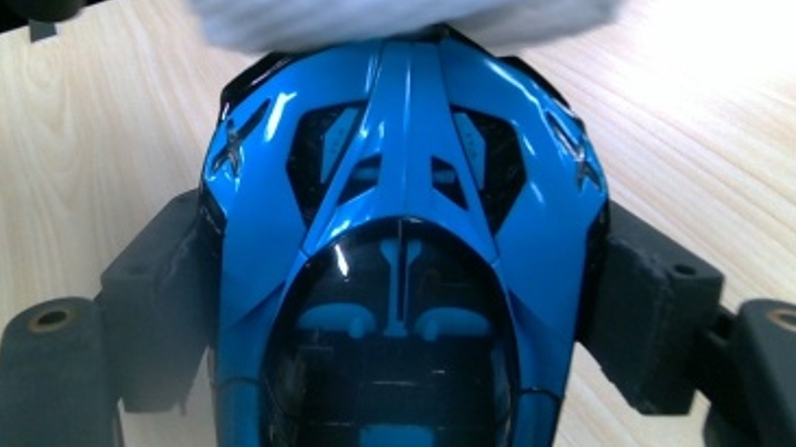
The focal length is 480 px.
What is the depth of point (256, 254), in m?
0.070
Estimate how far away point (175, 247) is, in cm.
7.1
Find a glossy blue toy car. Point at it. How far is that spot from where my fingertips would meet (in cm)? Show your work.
Where the fingertips would meet: pixel (379, 212), depth ≈ 11.2 cm
Glossy blue toy car: pixel (404, 195), depth ≈ 6.7 cm
Forward = object depth - fingertip depth = 6.7 - 11.2 = -4.5 cm
Right of the fingertips ≈ 0.0 cm
Down from the fingertips ≈ -0.5 cm
Total distance = √(forward² + right² + down²) = √((-4.5)² + 0.0² + (-0.5)²) = 4.5 cm
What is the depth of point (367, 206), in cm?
6.7
